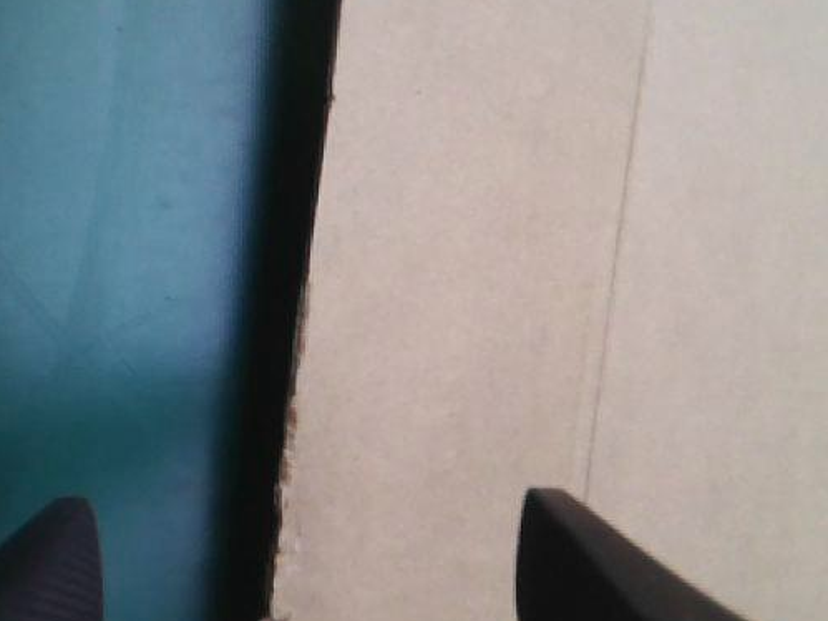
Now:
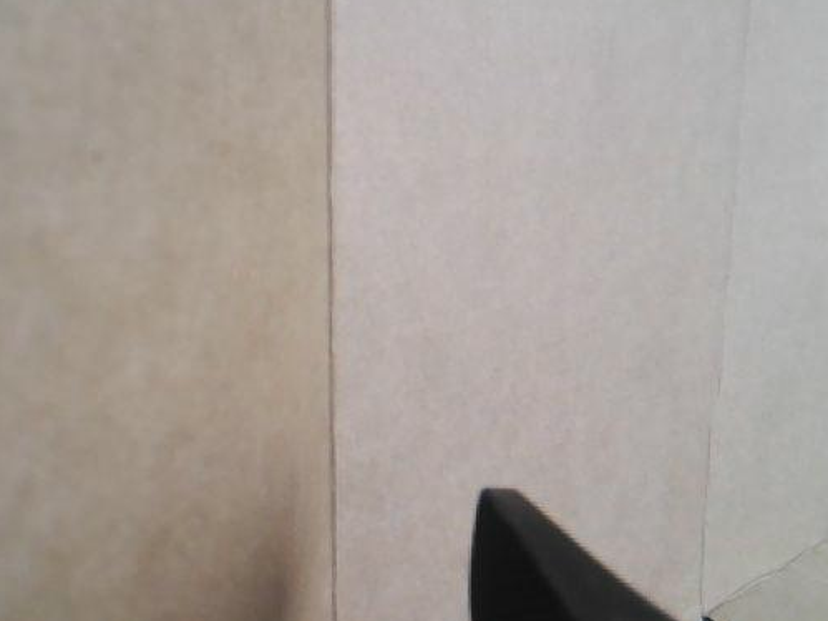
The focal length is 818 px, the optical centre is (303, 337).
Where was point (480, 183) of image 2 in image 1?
[716, 225]
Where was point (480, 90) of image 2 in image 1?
[722, 159]
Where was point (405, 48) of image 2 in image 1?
[668, 122]
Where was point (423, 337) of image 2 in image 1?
[660, 327]
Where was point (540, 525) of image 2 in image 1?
on the gripper
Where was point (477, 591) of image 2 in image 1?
on the gripper
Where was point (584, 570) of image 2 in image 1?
on the gripper
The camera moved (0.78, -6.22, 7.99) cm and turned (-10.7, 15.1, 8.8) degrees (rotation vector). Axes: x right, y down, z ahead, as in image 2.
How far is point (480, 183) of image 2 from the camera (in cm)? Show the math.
In image 1: (716, 225)
Lens distortion: small
Without the rotation = (716, 225) rotated by (10.7, -15.1, -8.8) degrees = (454, 36)
Disparity in y = 36 − 183 = -147 px
Pixels from centre = 36 − 337 = -301 px
Depth = (focal length × move down − pixels from centre × move ahead) ÷ disparity = (818 × (-6.22) − (-301) × 7.99) ÷ (-147) = (-5087.96 − (-2404.99)) ÷ (-147) = -2682.97 ÷ (-147) = 18.3 cm
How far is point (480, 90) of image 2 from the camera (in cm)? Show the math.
In image 1: (722, 159)
Lens distortion: small
Without the rotation = (722, 159) rotated by (10.7, -15.1, -8.8) degrees = (453, -31)
Disparity in y = -31 − 90 = -121 px
Pixels from centre = -31 − 337 = -368 px
Depth = (focal length × move down − pixels from centre × move ahead) ÷ disparity = (818 × (-6.22) − (-368) × 7.99) ÷ (-121) = (-5087.96 − (-2940.32)) ÷ (-121) = -2147.64 ÷ (-121) = 17.7 cm
